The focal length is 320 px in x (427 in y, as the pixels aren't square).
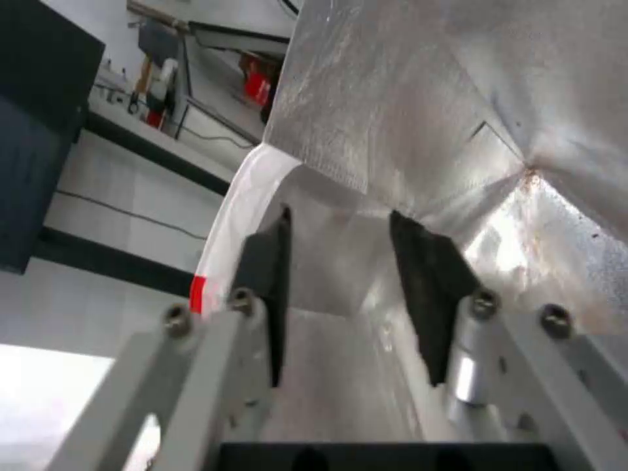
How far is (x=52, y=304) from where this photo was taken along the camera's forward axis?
2.402 ft

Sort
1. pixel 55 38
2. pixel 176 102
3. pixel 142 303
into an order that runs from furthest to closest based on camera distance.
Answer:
pixel 176 102 → pixel 55 38 → pixel 142 303

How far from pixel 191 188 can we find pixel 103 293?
0.606 meters

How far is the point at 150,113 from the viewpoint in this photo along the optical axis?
1828mm

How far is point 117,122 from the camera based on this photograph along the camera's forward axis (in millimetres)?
1201

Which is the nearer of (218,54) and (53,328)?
(53,328)

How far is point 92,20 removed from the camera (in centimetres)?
206.0

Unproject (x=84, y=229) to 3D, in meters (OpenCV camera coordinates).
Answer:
(-0.663, -0.012, 0.906)

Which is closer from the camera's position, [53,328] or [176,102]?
[53,328]

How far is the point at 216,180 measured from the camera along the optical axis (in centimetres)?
145.1

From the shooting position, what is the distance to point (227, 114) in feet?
6.697

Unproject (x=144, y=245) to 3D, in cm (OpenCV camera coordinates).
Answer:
(-54.9, 2.5, 102.2)

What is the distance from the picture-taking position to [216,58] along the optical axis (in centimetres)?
270.5

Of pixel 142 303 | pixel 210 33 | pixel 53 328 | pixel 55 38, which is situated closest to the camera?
pixel 53 328

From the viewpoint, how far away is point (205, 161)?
1.531 m

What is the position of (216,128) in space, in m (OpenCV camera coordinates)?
(-0.571, -0.468, 1.851)

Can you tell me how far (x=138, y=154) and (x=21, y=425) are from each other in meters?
0.752

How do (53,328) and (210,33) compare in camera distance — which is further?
(210,33)

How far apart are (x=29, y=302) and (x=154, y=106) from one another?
1351mm

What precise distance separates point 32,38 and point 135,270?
70.1 centimetres

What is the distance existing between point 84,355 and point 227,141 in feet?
4.293

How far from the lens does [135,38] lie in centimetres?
223.9

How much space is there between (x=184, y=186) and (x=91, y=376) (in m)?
0.733
